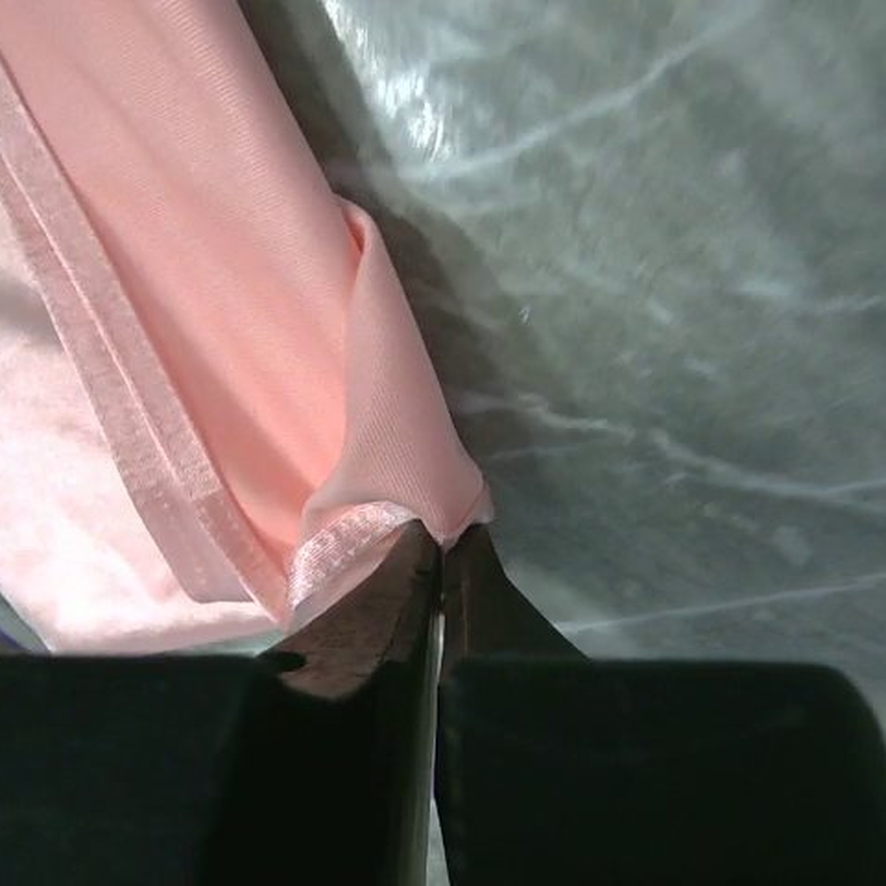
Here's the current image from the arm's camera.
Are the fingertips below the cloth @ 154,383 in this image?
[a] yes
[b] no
[a] yes
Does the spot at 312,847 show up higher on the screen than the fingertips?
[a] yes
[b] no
[b] no
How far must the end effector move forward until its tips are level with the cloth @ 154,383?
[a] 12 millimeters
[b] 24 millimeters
[b] 24 millimeters
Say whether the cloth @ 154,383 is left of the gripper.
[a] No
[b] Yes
[b] Yes
